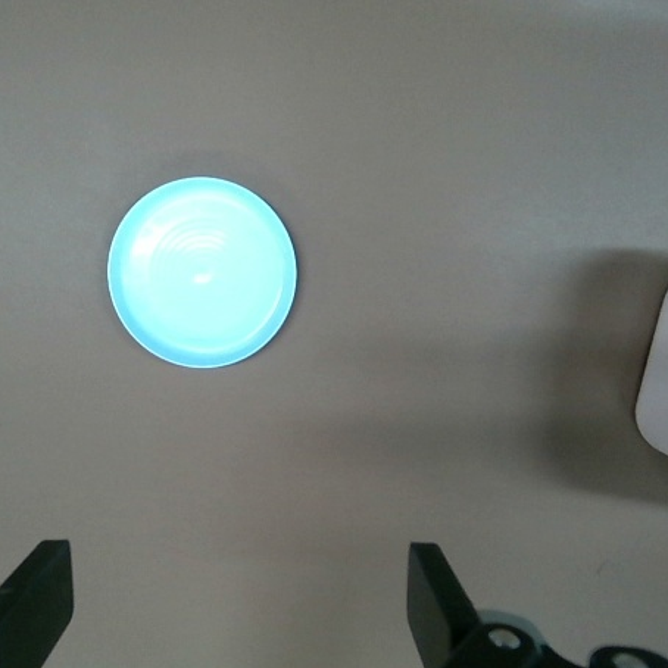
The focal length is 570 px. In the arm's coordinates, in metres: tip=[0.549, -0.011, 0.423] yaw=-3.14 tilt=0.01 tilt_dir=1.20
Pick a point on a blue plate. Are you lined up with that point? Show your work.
Blue plate: at (200, 264)
Spot straight below the gripper: (268, 378)
Error right in the picture ≈ -0.065 m
Error up in the picture ≈ 0.118 m
Picture right, in the arm's axes = (cos(yaw), sin(yaw)) = (cos(-3.14), sin(-3.14)) = (-1.000, -0.002)
Picture up, in the arm's axes = (-sin(yaw), cos(yaw)) = (0.002, -1.000)
Move = error right * picture right + error up * picture up = -0.065 * (-1.000, -0.002) + 0.118 * (0.002, -1.000) = (0.065, -0.118) m
New position = tip + move = (0.549, -0.011) + (0.065, -0.118) = (0.614, -0.129) m
Length of the move = sqrt(0.065^2 + (-0.118)^2) = 0.135 m
Lined up (within 0.02 m)? 0.135 >= 0.02, so no
